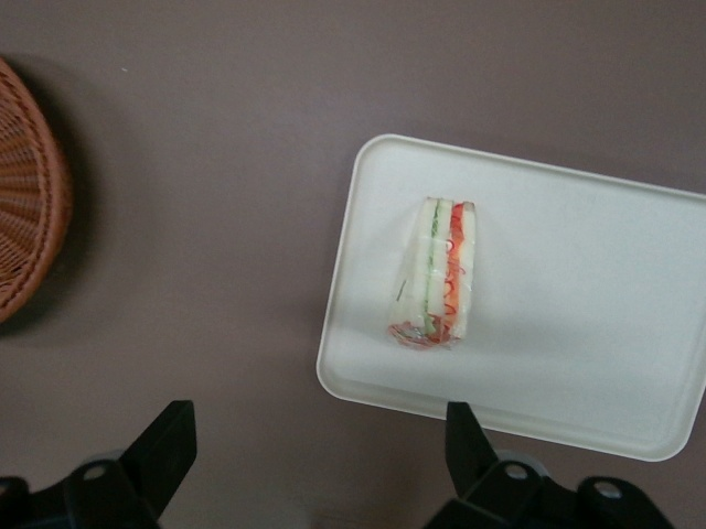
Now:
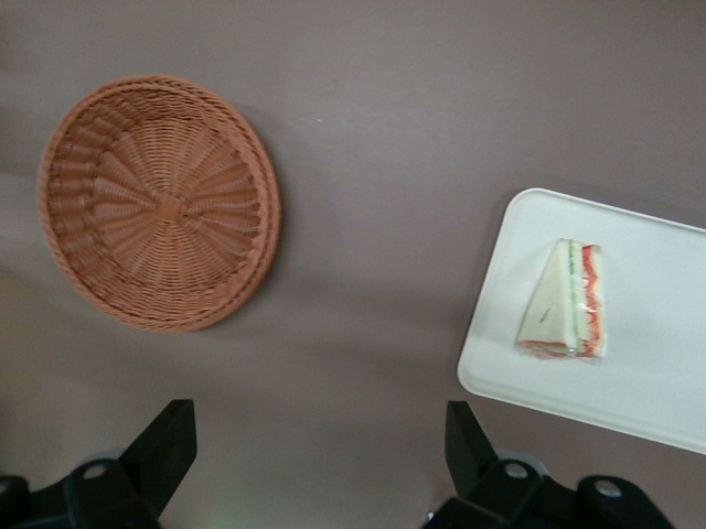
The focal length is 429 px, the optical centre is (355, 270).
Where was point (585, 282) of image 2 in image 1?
[448, 246]
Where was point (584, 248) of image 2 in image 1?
[454, 207]
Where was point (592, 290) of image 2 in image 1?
[457, 255]
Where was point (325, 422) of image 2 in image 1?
hidden
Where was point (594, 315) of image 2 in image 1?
[452, 285]
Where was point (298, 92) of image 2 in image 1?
[94, 34]
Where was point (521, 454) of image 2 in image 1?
[408, 473]
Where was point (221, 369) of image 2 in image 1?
[34, 386]
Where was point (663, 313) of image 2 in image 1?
[562, 284]
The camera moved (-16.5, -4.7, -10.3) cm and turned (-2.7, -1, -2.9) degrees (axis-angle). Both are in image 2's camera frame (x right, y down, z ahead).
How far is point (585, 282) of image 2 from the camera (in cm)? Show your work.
In image 1: (448, 246)
Lens distortion: small
Corrected for the turn = (448, 246) rotated by (2.7, 1, 2.9) degrees = (458, 230)
Shift in x = 458 - 585 = -127 px
Pixels from centre = 458 - 355 = 103 px
Depth = (focal length * move right - pixels from centre * move ahead) / shift = (429 * (-16.5) - 103 * (-10.3)) / (-127) = (-7078.5 - (-1060.9)) / (-127) = -6017.6 / (-127) = 47.4 cm
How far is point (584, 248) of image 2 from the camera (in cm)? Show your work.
In image 1: (454, 207)
Lens distortion: small
Corrected for the turn = (454, 207) rotated by (2.7, 1, 2.9) degrees = (466, 191)
Shift in x = 466 - 584 = -118 px
Pixels from centre = 466 - 355 = 111 px
Depth = (focal length * move right - pixels from centre * move ahead) / shift = (429 * (-16.5) - 111 * (-10.3)) / (-118) = (-7078.5 - (-1143.3)) / (-118) = -5935.2 / (-118) = 50.3 cm
